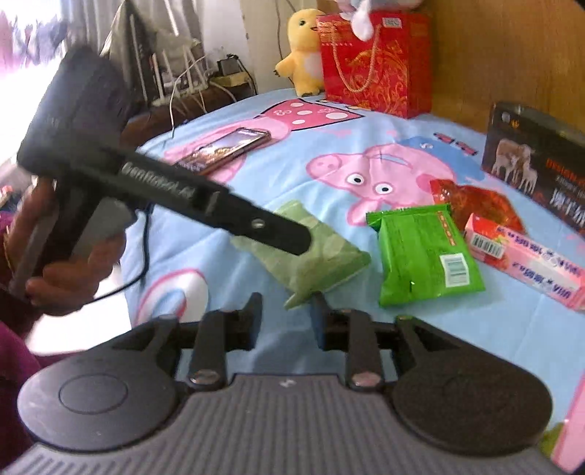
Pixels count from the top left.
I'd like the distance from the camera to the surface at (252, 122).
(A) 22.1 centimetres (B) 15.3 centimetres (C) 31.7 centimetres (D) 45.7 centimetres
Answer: D
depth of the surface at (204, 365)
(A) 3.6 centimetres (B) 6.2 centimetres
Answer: B
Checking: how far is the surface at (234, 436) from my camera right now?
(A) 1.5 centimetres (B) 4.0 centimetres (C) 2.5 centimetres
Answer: B
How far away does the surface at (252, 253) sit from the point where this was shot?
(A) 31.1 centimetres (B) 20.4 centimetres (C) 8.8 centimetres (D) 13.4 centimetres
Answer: B
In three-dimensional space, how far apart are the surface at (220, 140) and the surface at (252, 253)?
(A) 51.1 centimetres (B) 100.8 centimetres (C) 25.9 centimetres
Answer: C
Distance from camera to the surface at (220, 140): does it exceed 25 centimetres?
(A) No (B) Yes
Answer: B
